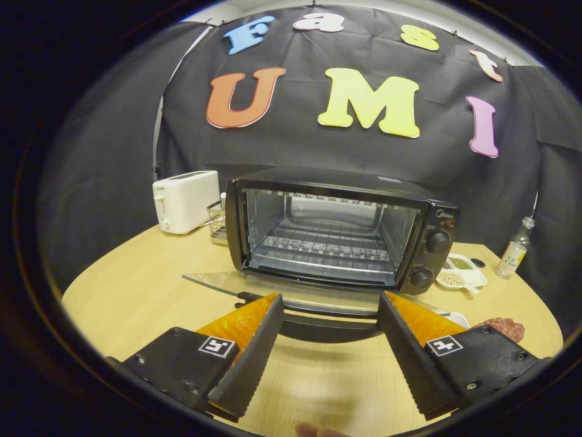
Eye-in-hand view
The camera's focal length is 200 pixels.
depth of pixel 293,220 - 49.1 cm
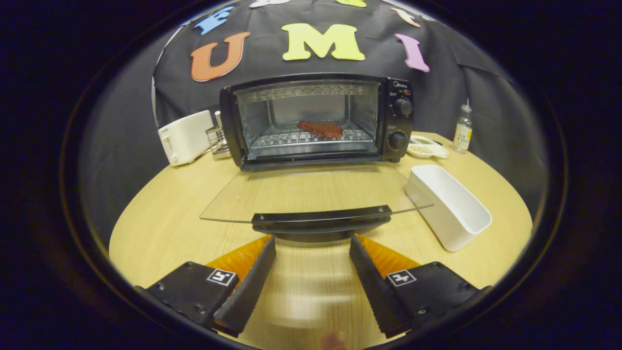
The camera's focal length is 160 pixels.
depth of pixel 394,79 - 19.0 cm
